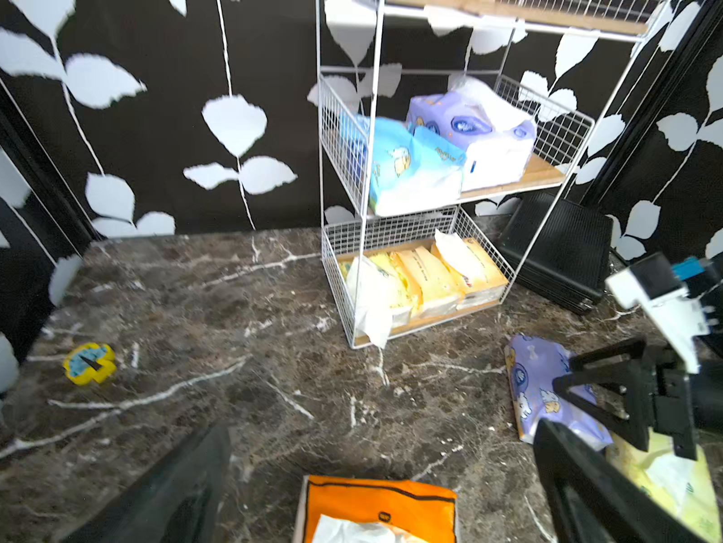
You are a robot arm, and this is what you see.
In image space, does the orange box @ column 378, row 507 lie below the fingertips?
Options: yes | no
yes

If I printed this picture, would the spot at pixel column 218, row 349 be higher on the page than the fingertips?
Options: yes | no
yes

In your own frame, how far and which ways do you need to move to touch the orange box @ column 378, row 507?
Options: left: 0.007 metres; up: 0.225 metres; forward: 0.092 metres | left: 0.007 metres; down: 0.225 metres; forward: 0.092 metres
left: 0.007 metres; down: 0.225 metres; forward: 0.092 metres

